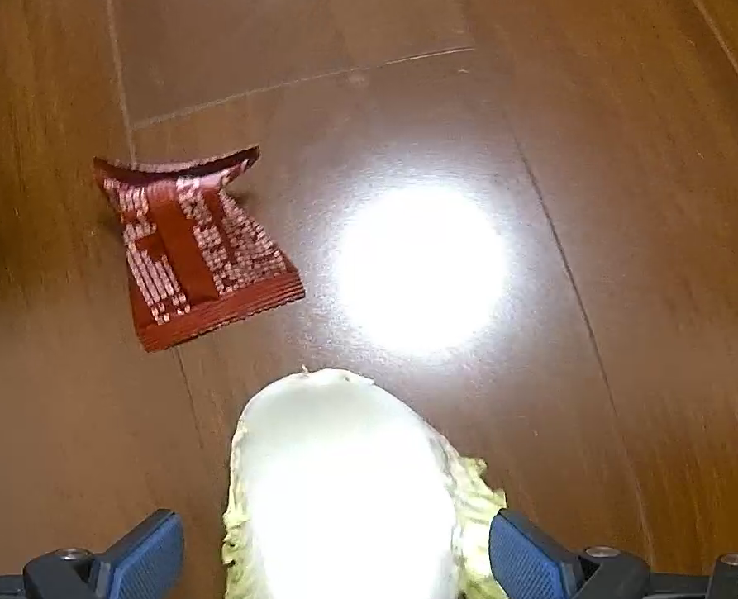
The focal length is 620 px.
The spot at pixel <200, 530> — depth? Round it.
19 cm
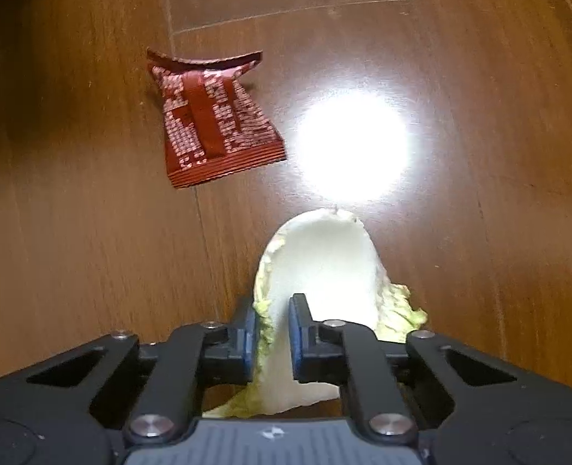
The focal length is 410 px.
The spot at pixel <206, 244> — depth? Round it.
20 cm
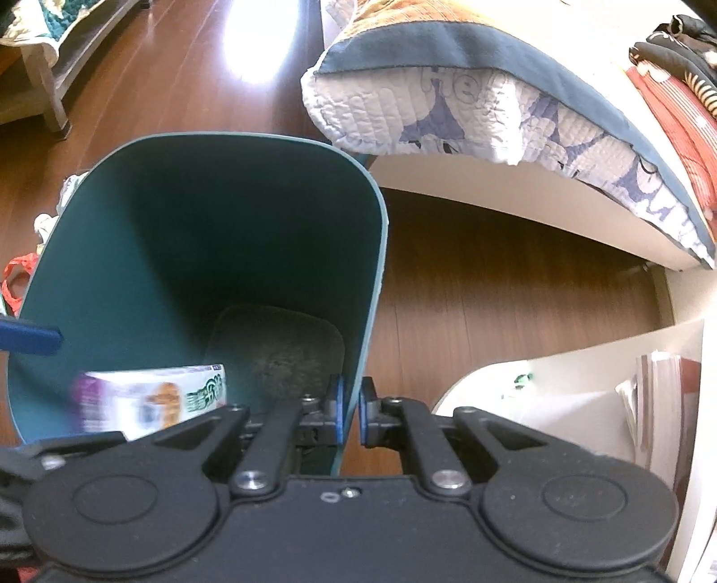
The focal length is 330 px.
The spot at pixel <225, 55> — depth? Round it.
60 cm
